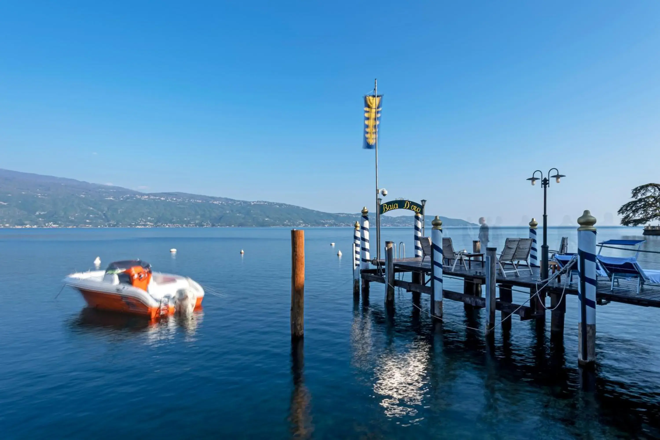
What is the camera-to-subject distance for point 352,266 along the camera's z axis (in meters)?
36.3

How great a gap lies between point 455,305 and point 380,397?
11.3m

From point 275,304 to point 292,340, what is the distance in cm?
696

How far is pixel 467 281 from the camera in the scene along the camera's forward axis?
56.4ft

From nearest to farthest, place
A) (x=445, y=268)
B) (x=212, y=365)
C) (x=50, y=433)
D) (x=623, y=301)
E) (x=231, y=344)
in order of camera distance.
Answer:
(x=50, y=433) < (x=623, y=301) < (x=212, y=365) < (x=231, y=344) < (x=445, y=268)

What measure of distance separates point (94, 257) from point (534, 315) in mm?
54450

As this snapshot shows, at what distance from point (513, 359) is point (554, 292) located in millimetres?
2236

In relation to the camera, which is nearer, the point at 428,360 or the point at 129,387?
the point at 129,387

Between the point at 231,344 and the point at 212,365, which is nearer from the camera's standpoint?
the point at 212,365

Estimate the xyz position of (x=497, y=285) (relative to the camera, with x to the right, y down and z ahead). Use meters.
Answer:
(6.55, 2.58, 14.49)

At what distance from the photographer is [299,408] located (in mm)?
7844

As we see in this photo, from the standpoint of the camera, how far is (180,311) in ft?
55.6

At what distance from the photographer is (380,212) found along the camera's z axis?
1966 cm

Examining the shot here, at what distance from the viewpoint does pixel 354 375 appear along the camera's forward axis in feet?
31.5

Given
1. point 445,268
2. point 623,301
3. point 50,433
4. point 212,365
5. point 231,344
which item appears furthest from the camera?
point 445,268

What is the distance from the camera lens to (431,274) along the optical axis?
13.9 m

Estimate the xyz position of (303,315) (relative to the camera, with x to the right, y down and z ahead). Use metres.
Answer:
(-1.02, 3.69, 14.35)

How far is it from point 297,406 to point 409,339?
6.05 metres

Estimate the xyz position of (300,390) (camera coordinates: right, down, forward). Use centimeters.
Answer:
(-70, 402, 872)

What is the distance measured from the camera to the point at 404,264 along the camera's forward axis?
56.5ft

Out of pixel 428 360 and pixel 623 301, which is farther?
pixel 428 360

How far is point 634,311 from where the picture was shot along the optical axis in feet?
54.5

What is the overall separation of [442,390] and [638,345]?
791 cm
